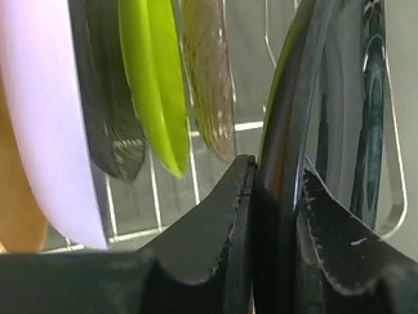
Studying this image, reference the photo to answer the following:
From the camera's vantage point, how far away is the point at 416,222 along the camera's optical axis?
45.8cm

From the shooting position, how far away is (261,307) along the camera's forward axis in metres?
0.112

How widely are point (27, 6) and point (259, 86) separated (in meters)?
0.260

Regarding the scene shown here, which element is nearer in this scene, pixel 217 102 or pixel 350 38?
pixel 350 38

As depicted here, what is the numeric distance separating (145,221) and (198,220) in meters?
0.292

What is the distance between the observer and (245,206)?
0.353ft

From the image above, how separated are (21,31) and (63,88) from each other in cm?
2.3

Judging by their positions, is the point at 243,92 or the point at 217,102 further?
the point at 243,92

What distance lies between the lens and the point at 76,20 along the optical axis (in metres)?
0.175

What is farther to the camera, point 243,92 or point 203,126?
point 243,92

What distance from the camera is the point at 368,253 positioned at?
0.078 metres

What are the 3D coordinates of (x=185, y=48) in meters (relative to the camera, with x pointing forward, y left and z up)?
(0.276, 0.013, 0.059)

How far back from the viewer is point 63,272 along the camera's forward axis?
3.6 centimetres

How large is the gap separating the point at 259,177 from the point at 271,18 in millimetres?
319

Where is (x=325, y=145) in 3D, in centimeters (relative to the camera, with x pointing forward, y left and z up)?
(16.1, -3.8, 0.4)

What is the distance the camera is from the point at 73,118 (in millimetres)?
175

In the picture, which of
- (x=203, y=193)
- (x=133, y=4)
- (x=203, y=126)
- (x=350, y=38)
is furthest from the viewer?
(x=203, y=193)

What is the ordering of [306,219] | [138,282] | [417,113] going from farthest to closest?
[417,113] > [306,219] > [138,282]

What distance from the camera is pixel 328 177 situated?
0.168 m

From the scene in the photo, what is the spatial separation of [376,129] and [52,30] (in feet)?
0.445

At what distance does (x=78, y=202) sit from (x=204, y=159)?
20.4 centimetres

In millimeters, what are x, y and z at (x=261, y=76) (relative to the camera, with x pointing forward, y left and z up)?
(407, -43, 65)

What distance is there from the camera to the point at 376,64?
19.9 cm
